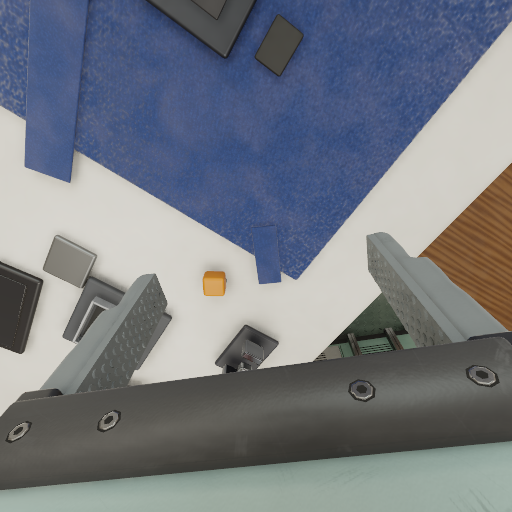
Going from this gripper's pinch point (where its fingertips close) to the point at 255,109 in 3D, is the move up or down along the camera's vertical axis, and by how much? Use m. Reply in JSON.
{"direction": "up", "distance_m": 0.156}

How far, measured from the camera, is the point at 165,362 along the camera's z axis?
46.6cm

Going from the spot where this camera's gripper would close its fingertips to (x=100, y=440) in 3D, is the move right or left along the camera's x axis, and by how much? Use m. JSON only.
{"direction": "left", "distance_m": 0.032}

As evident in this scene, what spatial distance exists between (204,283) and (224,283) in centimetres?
2.5

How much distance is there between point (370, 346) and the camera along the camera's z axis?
110.1 centimetres

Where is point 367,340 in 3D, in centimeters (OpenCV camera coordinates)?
(42.4, 32.1, 113.6)

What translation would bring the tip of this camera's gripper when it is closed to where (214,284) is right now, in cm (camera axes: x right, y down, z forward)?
(-5.4, 2.8, 22.3)

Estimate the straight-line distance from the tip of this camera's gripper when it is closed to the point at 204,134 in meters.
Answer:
0.218

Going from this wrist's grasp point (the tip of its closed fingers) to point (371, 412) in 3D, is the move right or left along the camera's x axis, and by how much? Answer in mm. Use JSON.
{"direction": "right", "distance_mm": 17}

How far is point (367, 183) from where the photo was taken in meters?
0.332

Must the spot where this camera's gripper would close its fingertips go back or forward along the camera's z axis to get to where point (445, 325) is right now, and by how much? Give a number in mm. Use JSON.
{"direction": "back", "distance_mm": 71}

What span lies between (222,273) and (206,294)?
0.034 meters

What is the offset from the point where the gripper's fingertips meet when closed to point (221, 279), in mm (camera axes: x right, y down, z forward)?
(-45, 22, 221)

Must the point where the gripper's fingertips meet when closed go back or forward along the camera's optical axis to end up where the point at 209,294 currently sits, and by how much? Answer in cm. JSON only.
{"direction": "forward", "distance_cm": 23.0}

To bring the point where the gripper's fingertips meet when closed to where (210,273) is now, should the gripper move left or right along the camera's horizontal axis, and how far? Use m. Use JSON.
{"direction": "left", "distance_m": 0.061}

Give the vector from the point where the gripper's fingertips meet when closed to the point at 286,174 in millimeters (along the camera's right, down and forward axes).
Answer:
(31, -98, 177)

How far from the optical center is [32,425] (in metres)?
0.064

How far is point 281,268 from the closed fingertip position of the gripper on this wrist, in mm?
231

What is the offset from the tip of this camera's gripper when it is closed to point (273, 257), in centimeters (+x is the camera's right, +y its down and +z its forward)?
(2.0, -0.6, 21.9)

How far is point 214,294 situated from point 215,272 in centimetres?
2.8
